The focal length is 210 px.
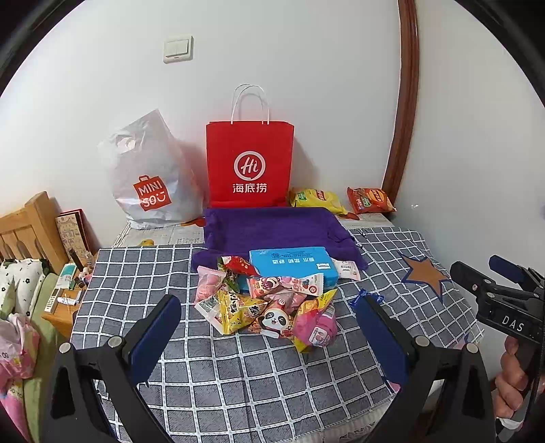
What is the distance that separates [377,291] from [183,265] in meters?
0.423

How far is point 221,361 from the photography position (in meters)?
0.265

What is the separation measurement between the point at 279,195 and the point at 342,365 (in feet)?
1.547

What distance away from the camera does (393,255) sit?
498 millimetres

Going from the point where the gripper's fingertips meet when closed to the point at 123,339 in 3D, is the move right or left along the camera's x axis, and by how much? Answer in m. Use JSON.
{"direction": "left", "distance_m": 0.058}

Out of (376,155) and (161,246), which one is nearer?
(161,246)

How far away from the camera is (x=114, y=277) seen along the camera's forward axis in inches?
14.63

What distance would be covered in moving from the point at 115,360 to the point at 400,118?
36.55 inches

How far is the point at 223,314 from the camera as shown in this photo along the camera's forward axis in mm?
311

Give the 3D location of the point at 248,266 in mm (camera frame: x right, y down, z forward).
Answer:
(-34, 49, 342)

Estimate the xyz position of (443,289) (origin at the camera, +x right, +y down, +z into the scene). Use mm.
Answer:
(440, 131, 381)

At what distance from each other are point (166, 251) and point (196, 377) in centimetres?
30.4

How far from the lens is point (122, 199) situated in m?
0.478

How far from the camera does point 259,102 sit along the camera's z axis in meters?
0.537

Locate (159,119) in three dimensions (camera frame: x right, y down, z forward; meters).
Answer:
(-0.261, -0.281, 0.393)

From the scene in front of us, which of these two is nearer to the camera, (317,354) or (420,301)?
(317,354)

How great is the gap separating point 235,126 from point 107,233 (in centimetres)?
66.7

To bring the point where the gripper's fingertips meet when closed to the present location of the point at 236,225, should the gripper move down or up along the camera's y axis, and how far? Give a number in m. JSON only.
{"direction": "up", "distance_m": 0.066}

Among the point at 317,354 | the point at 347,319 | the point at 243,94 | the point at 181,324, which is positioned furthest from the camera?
the point at 243,94

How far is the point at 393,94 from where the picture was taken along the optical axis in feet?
1.821

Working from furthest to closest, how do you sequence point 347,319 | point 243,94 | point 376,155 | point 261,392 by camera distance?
point 376,155
point 243,94
point 347,319
point 261,392

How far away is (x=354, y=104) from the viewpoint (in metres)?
0.576

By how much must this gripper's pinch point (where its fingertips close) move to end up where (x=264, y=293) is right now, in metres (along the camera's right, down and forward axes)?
(-0.006, 0.054, 0.188)

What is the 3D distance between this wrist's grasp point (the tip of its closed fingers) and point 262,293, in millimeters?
193

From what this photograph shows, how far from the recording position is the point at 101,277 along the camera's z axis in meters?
0.363

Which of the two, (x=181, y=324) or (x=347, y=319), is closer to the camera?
(x=181, y=324)

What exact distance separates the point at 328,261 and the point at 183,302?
0.283m
